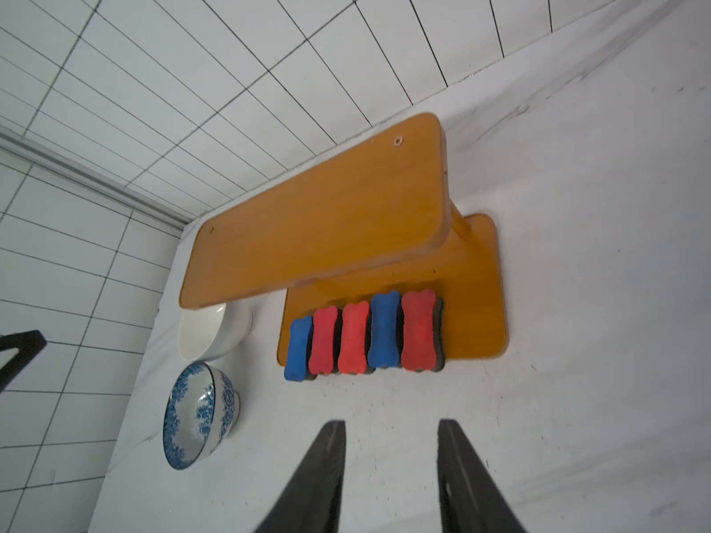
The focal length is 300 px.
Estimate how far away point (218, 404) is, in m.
0.368
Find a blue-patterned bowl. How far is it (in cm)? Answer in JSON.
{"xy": [201, 413], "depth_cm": 41.6}
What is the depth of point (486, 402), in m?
0.257
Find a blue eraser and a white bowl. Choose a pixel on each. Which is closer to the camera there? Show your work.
Blue eraser: at (385, 350), depth ≈ 29.0 cm
White bowl: at (219, 337), depth ≈ 40.7 cm
Depths: 29.0 < 40.7
Closer: blue eraser
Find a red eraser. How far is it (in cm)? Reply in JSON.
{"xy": [355, 313], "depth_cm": 32.6}
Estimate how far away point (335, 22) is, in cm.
38.3
